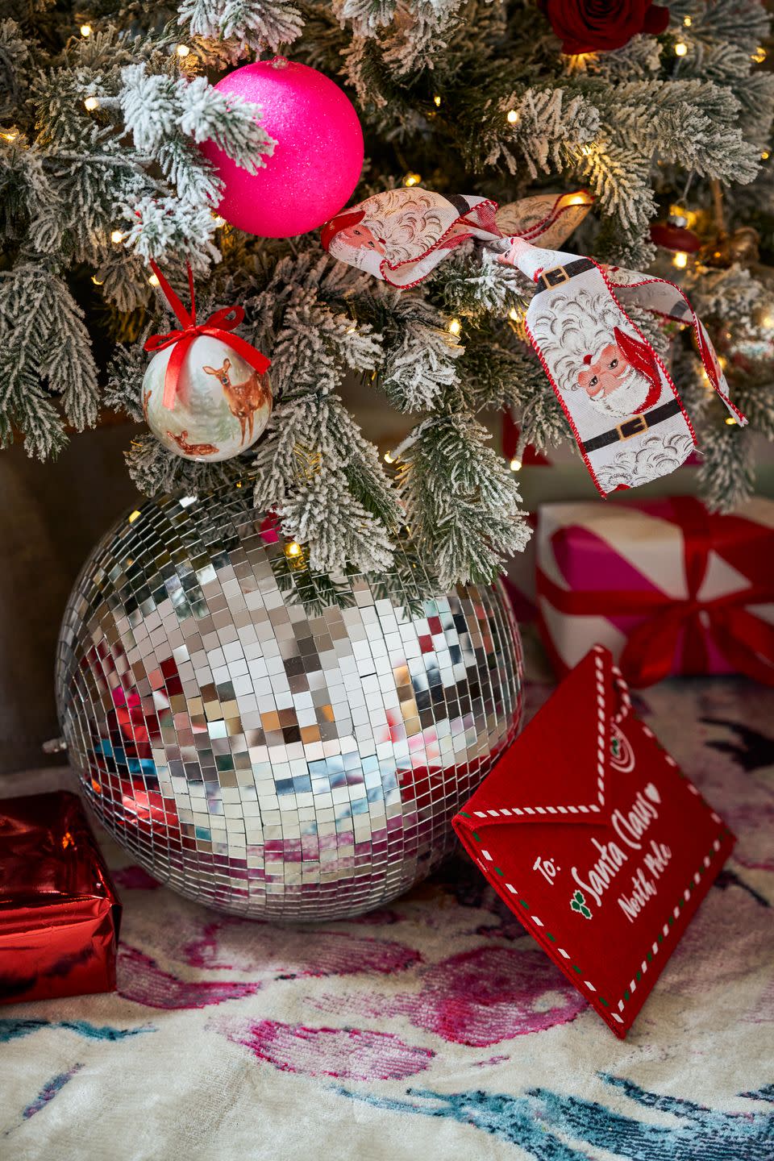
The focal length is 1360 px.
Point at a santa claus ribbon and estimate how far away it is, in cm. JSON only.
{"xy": [556, 324], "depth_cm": 83.5}
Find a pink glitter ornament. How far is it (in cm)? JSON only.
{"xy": [297, 150], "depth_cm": 79.8}
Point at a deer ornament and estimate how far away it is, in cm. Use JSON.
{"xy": [205, 383], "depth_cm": 80.9}
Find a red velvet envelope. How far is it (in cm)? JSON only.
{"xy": [597, 838], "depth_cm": 96.7}
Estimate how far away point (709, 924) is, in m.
1.008
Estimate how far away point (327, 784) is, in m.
0.891
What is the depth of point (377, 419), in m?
1.236
